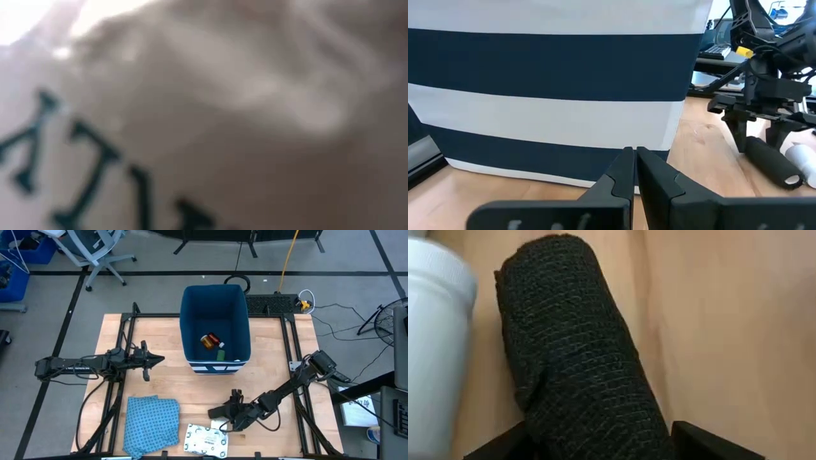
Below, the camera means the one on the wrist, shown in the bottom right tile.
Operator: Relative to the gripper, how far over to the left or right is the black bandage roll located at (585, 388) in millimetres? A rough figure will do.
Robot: 7 millimetres to the left
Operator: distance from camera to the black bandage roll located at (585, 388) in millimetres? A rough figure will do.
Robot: Approximately 85 millimetres
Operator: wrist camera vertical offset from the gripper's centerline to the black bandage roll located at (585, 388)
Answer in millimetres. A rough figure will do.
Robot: 24 millimetres up
